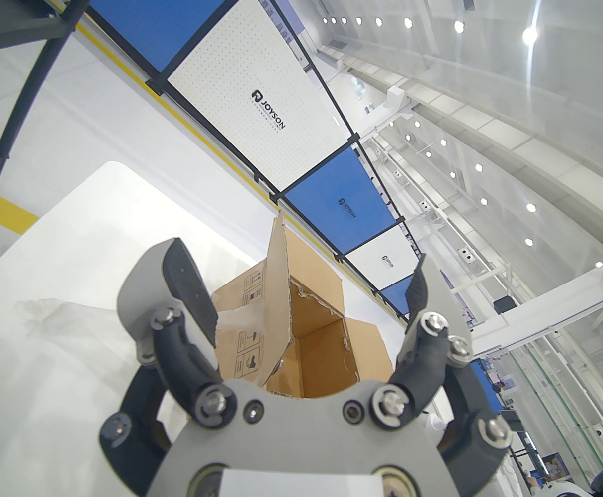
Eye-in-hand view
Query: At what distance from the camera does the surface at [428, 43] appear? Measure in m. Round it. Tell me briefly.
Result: 5.4 m or so.
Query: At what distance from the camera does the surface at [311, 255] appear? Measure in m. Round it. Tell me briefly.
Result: 0.6 m or so.
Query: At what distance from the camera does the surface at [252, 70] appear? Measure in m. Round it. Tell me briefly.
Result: 1.9 m or so.
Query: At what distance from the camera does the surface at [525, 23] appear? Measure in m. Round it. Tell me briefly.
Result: 3.4 m or so.
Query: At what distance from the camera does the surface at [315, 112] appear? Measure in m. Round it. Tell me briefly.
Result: 2.2 m or so.
